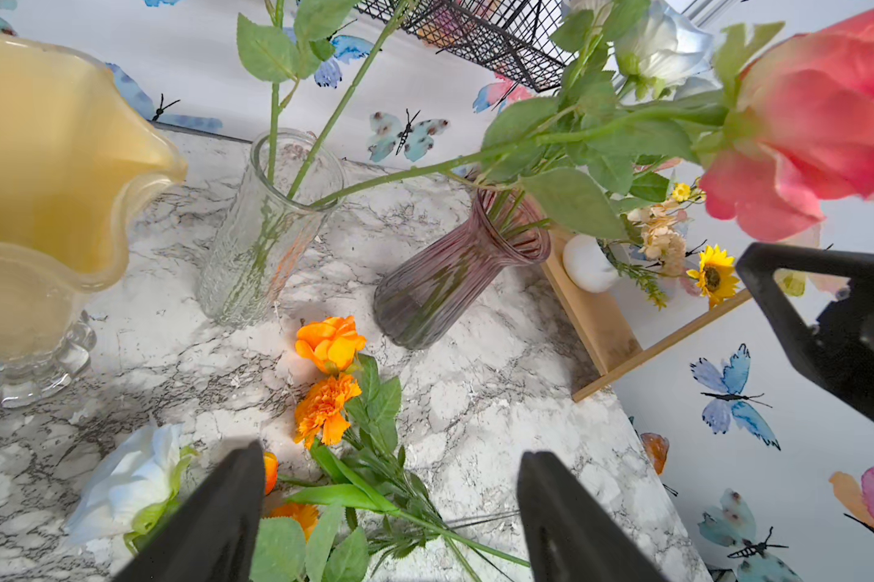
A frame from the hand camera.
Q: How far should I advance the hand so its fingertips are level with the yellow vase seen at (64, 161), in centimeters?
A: Close to 16.1 centimeters.
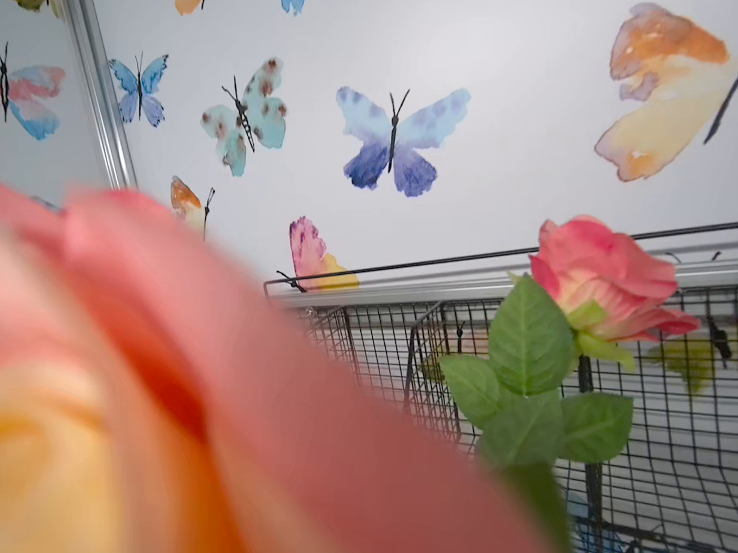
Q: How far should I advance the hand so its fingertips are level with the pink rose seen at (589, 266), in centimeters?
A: Close to 12.3 centimeters.
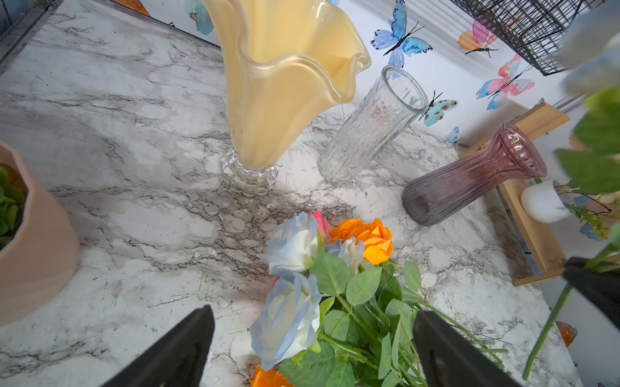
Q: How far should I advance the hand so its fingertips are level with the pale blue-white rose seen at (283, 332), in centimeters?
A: Close to 4.8 centimeters.
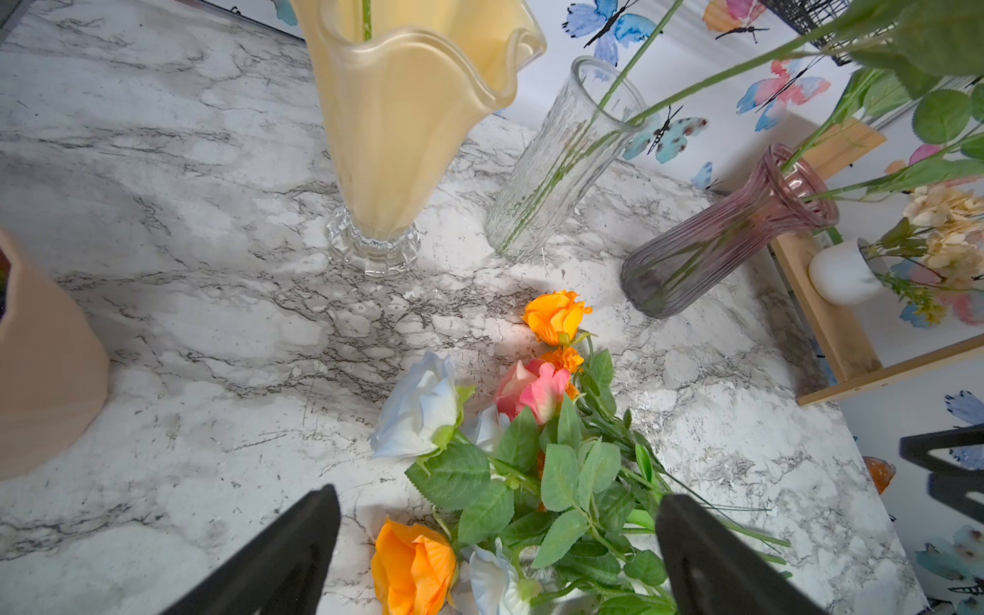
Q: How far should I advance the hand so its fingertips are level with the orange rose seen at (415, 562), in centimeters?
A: Close to 7.1 centimeters.
